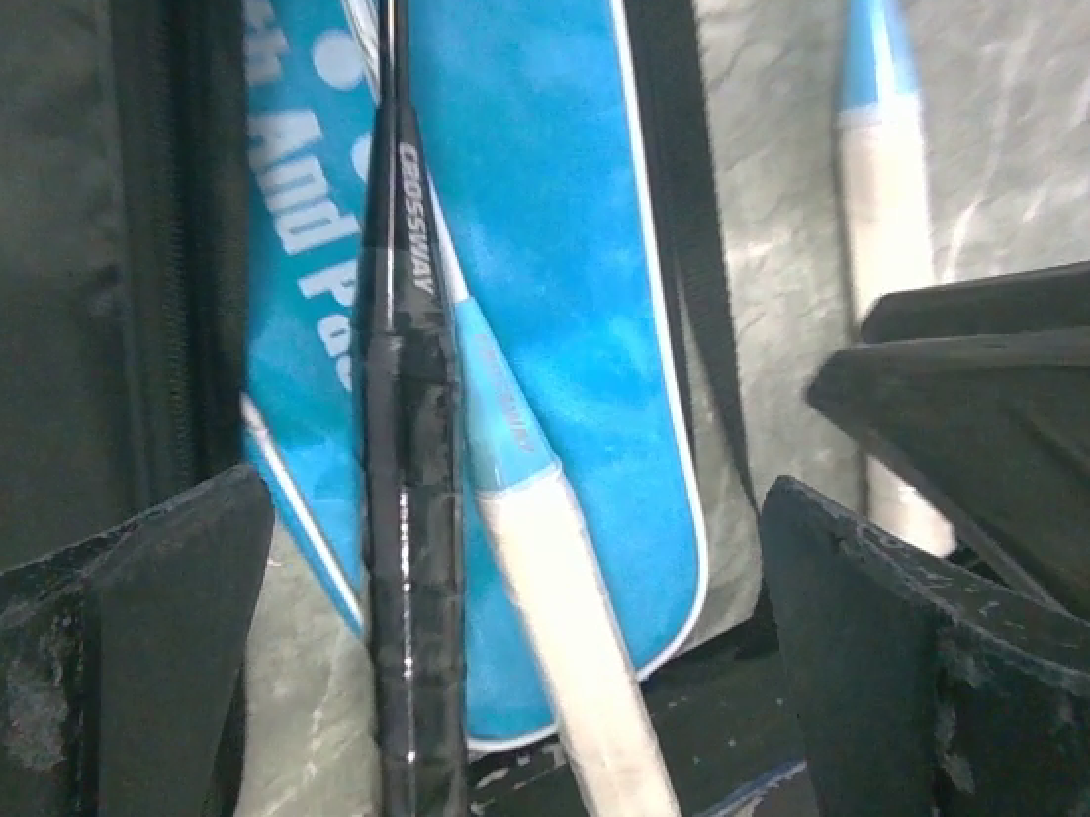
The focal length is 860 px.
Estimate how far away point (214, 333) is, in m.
0.19
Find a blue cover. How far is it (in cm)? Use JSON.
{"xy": [523, 60], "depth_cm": 21.7}
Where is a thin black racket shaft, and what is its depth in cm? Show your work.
Location: (406, 366)
Edge pixels: (358, 383), (455, 380)
Size in pixels = √((455 - 358)² + (383 - 380)²) = 97 px
Actual size ≈ 2.2 cm
Depth = focal length × actual size / size in pixels = 860 × 2.2 / 97 = 19.5 cm
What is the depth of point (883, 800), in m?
0.09
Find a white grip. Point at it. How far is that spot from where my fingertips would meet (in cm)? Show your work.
Where the fingertips would meet: pixel (512, 487), depth ≈ 14.9 cm
White grip: pixel (535, 521), depth ≈ 22.0 cm
Ahead = object depth - fingertip depth = 22.0 - 14.9 = 7.1 cm
Right of the fingertips ≈ 0.3 cm
Down from the fingertips ≈ 1.7 cm
Total distance = √(ahead² + right² + down²) = √(7.1² + 0.3² + 1.7²) = 7.3 cm
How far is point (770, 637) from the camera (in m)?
0.31
